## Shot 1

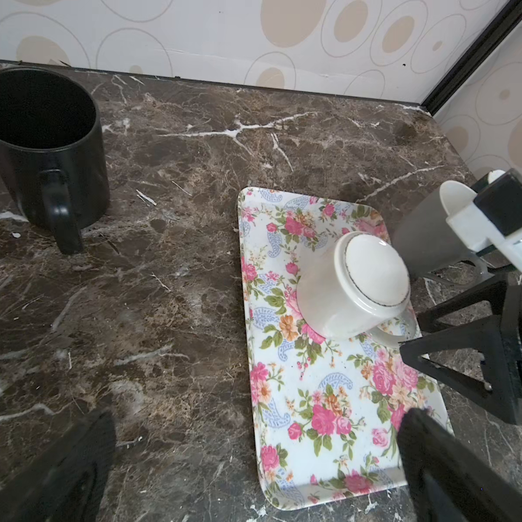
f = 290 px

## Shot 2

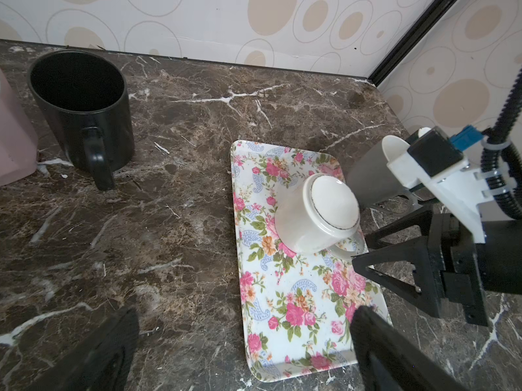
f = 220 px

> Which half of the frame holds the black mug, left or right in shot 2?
Left.
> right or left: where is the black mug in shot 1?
Left.
